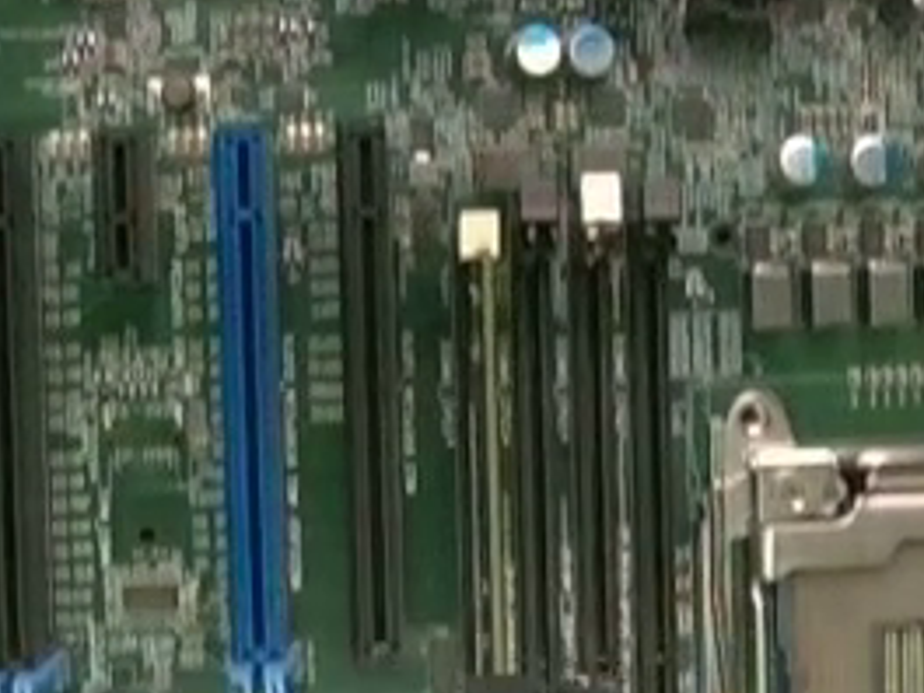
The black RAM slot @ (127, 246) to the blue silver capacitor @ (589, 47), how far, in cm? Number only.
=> 8.5
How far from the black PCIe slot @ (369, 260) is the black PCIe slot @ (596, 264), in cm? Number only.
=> 3.9
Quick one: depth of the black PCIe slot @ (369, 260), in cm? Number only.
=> 23.5
